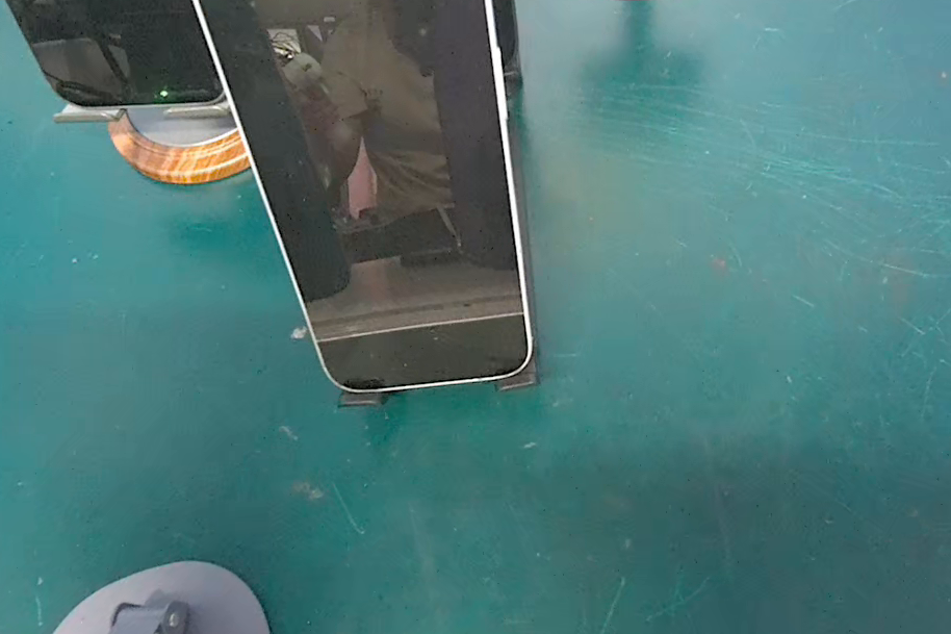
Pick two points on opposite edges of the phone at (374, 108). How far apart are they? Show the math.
True size ≈ 7.0 cm
Opposite edges: (244, 128), (504, 90)
Apparent size = √((504 − 244)² + (128 − 90)²) = 263 px
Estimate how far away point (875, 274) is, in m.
0.266
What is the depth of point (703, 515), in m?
0.237
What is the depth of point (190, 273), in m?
0.292
